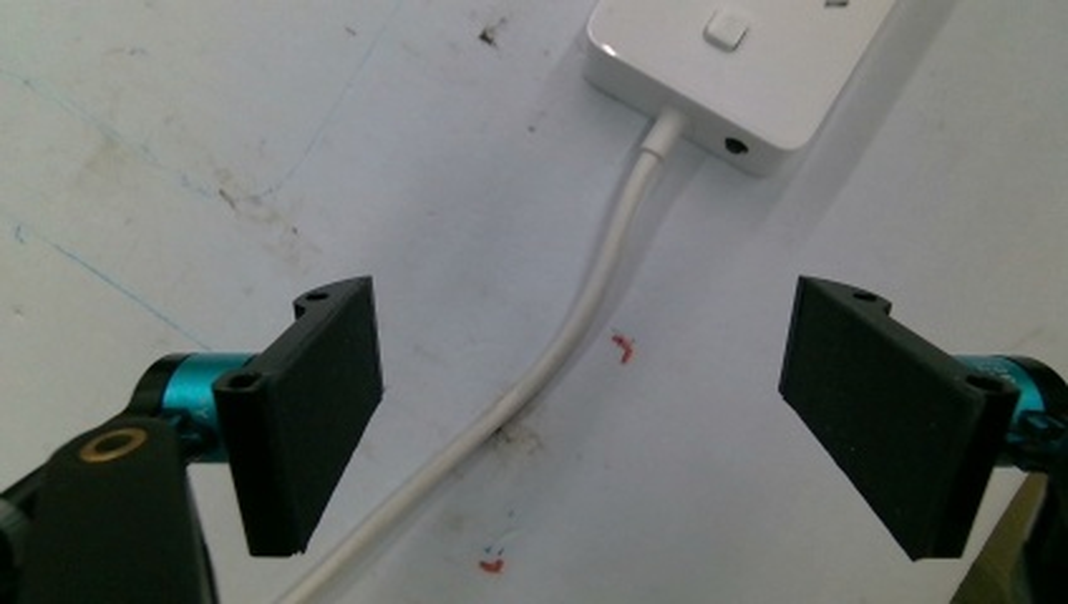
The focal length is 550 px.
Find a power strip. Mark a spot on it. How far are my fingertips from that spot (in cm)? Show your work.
Where the fingertips would meet: pixel (580, 338), depth ≈ 11.4 cm
Power strip: pixel (746, 61), depth ≈ 18.3 cm
Ahead = object depth − fingertip depth = 18.3 − 11.4 = 6.9 cm
Right of the fingertips ≈ 6.2 cm
Down from the fingertips ≈ -8.9 cm
Total distance = √(ahead² + right² + down²) = √(6.9² + 6.2² + (-8.9)²) = 12.9 cm
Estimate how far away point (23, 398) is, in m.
0.229
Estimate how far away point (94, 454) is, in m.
0.063
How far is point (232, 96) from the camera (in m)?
0.230
